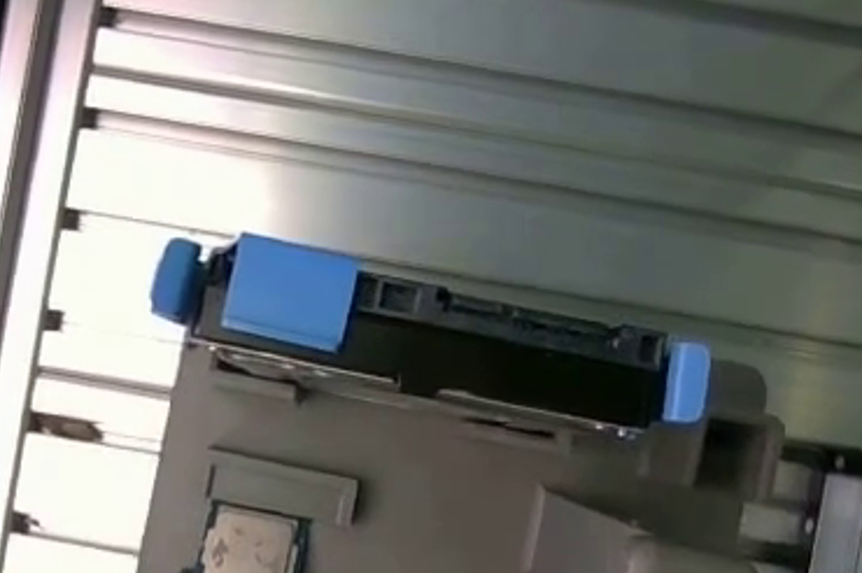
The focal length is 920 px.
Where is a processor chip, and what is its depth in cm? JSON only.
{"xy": [250, 555], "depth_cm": 33.9}
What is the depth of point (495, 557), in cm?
34.6
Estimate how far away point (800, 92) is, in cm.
34.8
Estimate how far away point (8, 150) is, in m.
0.35
